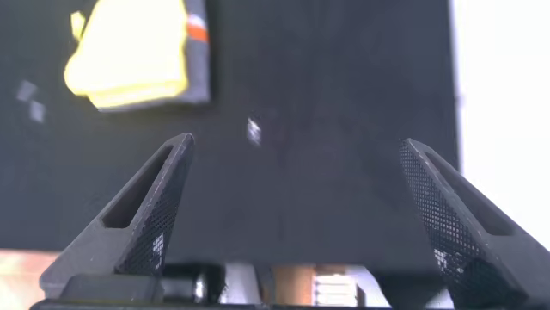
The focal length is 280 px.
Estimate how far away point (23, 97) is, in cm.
40.1
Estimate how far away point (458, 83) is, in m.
0.408
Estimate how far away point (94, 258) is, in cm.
6.7
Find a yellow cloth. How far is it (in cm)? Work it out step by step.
Position in the image: (125, 69)
Opposite edges: (74, 55), (183, 53)
Span in pixels = sqrt((183 - 74)^2 + (55 - 53)^2) = 109 px
Actual span: about 13.1 cm
Depth = focal length * actual span / span in pixels = 280 * 13.1 / 109 = 33.7 cm
